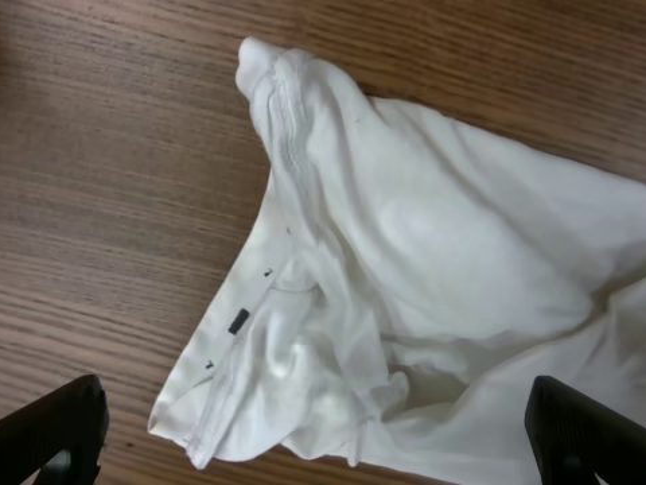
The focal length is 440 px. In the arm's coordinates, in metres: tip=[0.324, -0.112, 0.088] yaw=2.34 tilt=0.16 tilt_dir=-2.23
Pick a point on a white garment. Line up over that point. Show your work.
White garment: pixel (460, 267)
Where the gripper would land: (322, 274)
Offset right in the image ≈ 0.054 m
Offset up in the image ≈ 0.002 m
Image right, in the arm's axes = (cos(yaw), sin(yaw)) = (cos(2.34), sin(2.34)) = (-0.696, 0.718)
Image up, in the arm's axes = (-sin(yaw), cos(yaw)) = (-0.718, -0.696)
Move = offset right · image right + offset up · image up = 0.054 · (-0.696, 0.718) + 0.002 · (-0.718, -0.696) = (-0.039, 0.037) m
Goal = tip + move = (0.324, -0.112) + (-0.039, 0.037) = (0.285, -0.075) m
Distance to move = √((-0.039)² + 0.037²) = 0.054 m
Lined up already (within 0.02 m)? 0.054 ≥ 0.02, so no
